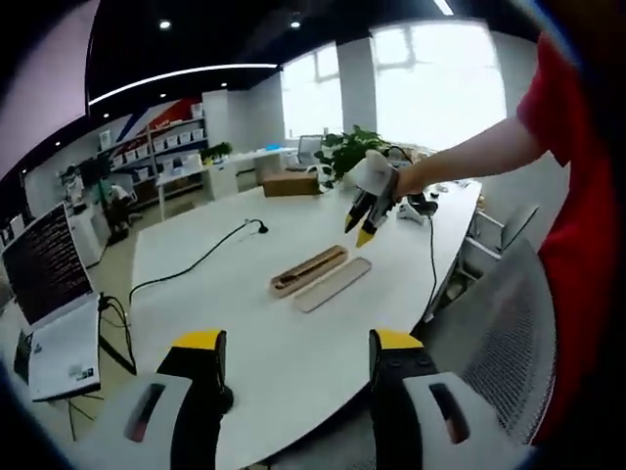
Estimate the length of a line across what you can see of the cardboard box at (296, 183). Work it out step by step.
Physical span ≈ 30.1 cm
Edge pixels: (262, 185), (317, 182)
Span in pixels = sqrt((317 - 262)^2 + (185 - 182)^2) = 55 px
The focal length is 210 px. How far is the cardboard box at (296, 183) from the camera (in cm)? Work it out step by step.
Distance = focal length * physical span / span in pixels = 210 * 30.1 / 55 = 114.9 cm
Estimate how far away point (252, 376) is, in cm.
29.9
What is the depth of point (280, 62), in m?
3.42
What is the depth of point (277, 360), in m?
0.33
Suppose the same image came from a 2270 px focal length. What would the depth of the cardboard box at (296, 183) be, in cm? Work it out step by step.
Distance = focal length * physical span / span in pixels = 2270 * 30.1 / 55 = 1242.3 cm
